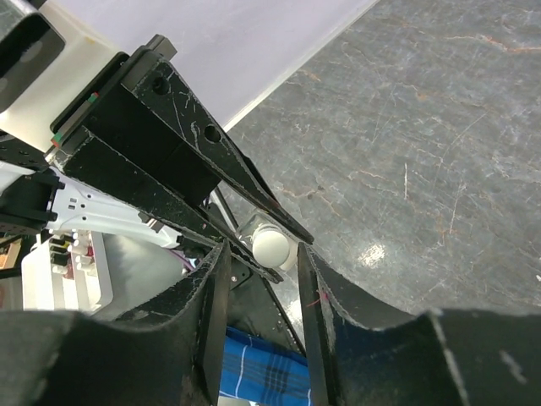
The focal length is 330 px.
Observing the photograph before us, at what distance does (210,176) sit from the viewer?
0.217m

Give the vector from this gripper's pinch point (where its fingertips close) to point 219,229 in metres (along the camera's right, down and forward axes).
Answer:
(-0.025, -0.007, 0.029)

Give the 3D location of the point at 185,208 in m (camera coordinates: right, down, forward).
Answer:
(-0.043, 0.003, 0.171)

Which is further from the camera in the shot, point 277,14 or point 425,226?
point 277,14

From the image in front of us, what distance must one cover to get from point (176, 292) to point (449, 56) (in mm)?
707

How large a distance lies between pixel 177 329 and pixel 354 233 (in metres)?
0.558

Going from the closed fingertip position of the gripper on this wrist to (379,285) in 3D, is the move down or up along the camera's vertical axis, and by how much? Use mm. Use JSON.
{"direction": "down", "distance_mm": 115}

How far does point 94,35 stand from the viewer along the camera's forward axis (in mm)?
147

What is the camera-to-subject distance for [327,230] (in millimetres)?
616

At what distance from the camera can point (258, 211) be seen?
0.598 ft

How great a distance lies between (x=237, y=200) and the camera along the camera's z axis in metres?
0.734

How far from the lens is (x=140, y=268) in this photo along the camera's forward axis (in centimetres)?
79.8

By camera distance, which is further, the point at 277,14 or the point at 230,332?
the point at 277,14

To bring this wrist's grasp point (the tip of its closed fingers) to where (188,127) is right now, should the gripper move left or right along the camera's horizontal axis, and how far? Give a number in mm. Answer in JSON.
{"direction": "left", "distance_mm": 37}

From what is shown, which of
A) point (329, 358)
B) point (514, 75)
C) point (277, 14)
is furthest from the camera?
point (277, 14)

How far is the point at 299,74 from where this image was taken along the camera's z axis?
766 millimetres

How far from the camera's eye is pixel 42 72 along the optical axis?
0.439 feet

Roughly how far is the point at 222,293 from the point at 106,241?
2.893 ft

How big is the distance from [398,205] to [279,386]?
357 millimetres

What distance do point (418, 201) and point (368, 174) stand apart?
0.101m

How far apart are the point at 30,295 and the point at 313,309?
1.034 metres

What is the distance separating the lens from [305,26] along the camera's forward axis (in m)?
0.776

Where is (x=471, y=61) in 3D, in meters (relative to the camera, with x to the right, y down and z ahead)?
(0.367, -0.258, 0.594)

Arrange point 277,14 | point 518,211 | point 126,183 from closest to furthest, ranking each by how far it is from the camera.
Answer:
point 126,183, point 518,211, point 277,14

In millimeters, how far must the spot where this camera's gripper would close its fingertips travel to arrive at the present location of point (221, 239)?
37

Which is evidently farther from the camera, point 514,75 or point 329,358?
point 514,75

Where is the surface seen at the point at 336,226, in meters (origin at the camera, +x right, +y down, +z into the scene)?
(0.124, 0.042, 0.611)
